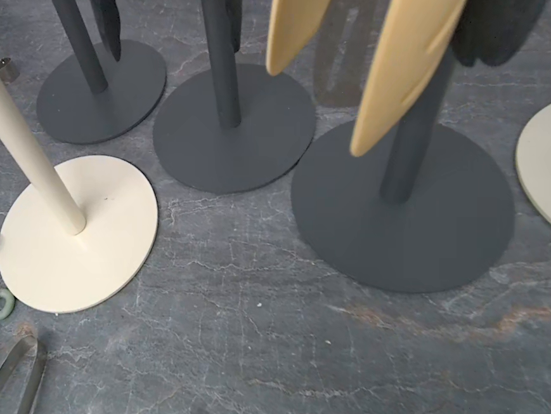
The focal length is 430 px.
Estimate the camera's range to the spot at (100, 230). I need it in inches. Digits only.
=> 12.6
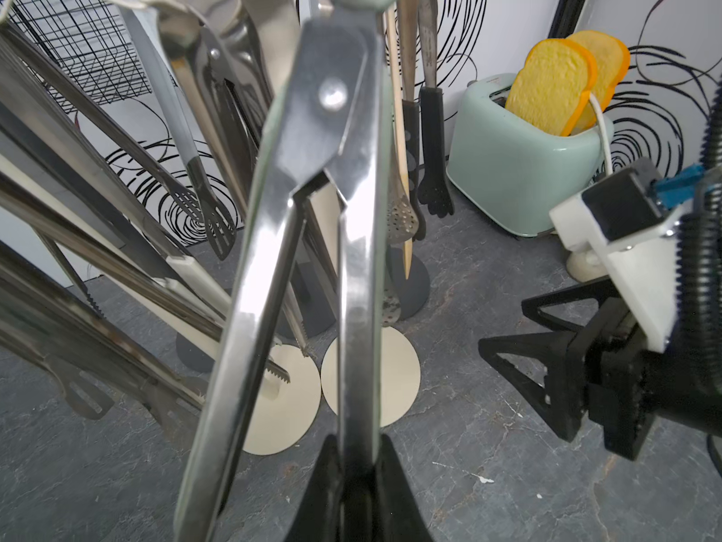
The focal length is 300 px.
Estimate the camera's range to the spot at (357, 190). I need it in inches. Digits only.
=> 2.8
